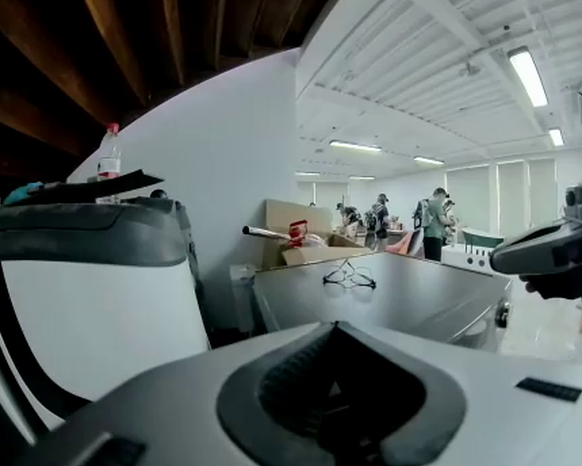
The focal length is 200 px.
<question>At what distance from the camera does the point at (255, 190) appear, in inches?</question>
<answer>Depth: 61.5 in.</answer>
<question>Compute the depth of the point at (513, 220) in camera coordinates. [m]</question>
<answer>The camera is 3.433 m from the point at (513, 220).</answer>
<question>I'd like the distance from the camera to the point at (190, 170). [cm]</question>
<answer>That's 136.3 cm.</answer>
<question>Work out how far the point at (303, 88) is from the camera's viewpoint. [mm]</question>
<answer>I'd say 1924 mm.</answer>
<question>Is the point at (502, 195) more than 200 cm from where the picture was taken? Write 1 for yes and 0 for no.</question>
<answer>1</answer>
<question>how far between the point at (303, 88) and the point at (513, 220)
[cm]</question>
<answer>Close to 607.9 cm.</answer>
